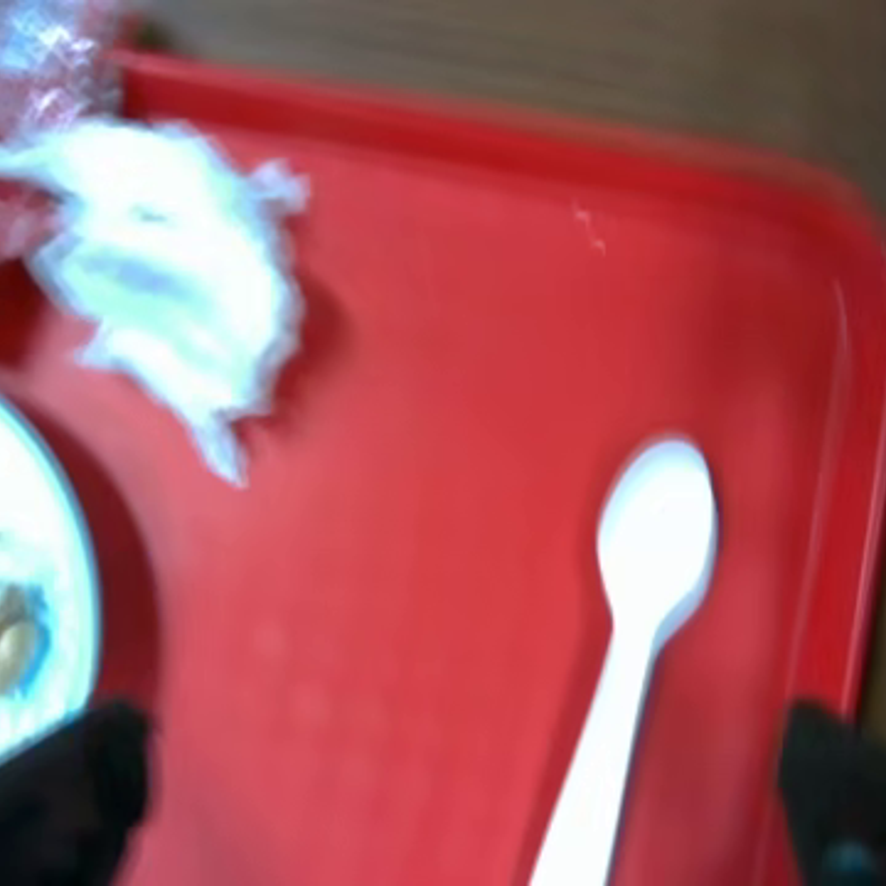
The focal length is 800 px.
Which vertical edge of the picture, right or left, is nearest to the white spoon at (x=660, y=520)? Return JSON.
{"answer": "right"}
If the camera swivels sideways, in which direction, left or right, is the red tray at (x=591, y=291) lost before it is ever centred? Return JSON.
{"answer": "left"}
